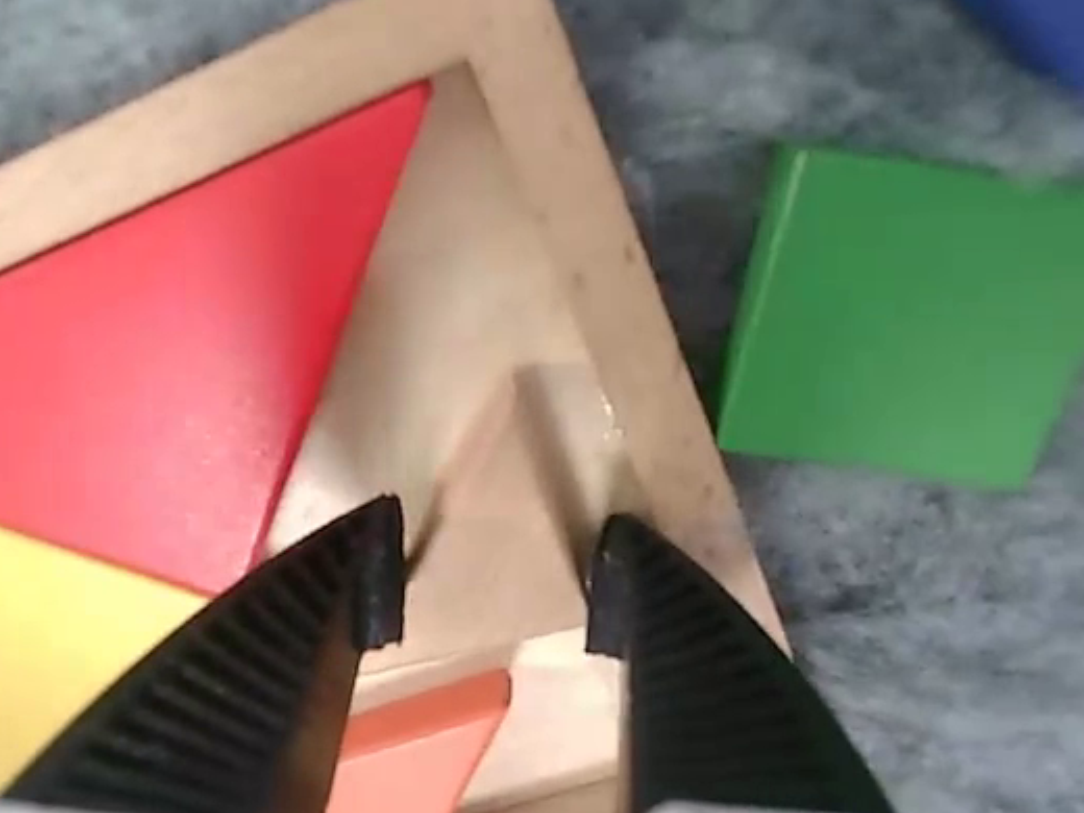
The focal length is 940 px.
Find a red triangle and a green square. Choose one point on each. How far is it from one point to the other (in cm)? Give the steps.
Red triangle: pixel (107, 401), depth ≈ 11.1 cm
Green square: pixel (922, 307), depth ≈ 9.7 cm
Gap across the image ≈ 8.9 cm
Depth gap = 11.1 - 9.7 = 1.4 cm
Straight-line distance = √(gap across the image² + depth gap²) = √(8.9² + 1.4²) = 9.0 cm
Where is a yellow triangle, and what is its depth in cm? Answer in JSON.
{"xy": [5, 630], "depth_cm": 12.5}
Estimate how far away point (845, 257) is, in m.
0.096
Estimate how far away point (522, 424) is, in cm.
11.3
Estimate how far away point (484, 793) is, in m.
0.140
